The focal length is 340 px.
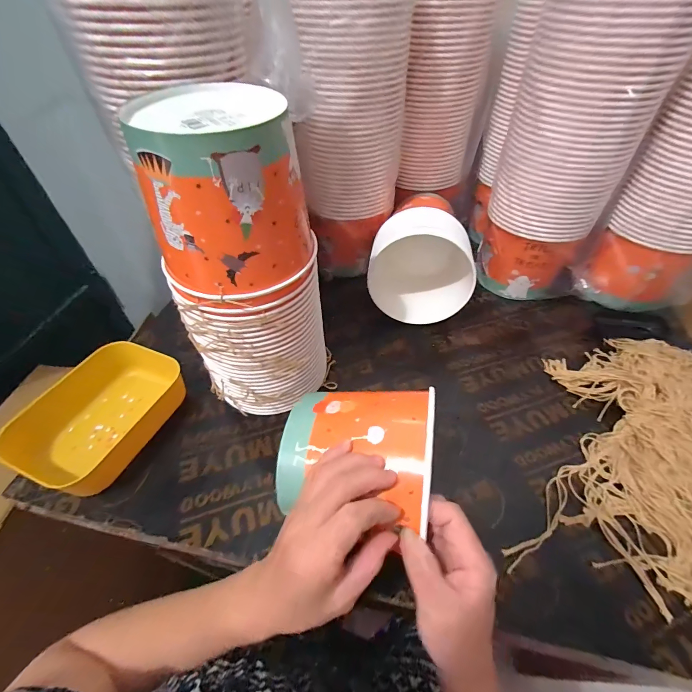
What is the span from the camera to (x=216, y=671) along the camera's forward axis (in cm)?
26.1

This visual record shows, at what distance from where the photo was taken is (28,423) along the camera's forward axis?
490 millimetres

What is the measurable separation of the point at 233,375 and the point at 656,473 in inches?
20.06

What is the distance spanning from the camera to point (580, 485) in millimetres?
408

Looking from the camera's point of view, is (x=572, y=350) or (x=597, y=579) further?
(x=572, y=350)

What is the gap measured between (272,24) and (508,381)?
52.4 cm

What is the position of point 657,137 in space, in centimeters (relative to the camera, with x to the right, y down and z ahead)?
(43.5, -29.1, 47.8)

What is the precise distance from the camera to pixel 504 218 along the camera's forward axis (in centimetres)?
54.6

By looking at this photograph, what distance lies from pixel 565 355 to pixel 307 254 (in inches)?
17.76

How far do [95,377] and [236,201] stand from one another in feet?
1.30

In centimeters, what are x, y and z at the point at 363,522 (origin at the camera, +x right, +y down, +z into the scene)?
(1.2, 12.2, 23.7)

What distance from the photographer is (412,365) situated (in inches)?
21.48

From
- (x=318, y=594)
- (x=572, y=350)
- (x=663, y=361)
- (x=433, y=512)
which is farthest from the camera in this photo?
(x=572, y=350)

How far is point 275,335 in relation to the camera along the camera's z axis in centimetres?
37.5

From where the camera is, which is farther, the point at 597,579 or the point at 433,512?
the point at 597,579

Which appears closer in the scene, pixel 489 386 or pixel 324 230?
pixel 489 386

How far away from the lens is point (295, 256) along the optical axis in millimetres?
338

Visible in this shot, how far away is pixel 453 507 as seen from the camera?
273 mm

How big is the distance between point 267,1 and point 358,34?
13.6 cm

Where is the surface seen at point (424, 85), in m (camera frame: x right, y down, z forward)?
(0.123, -0.410, 0.538)

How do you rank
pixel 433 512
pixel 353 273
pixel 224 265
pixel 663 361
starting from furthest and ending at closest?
1. pixel 353 273
2. pixel 663 361
3. pixel 224 265
4. pixel 433 512

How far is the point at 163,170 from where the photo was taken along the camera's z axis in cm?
25.5

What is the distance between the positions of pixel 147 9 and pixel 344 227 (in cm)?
37.9
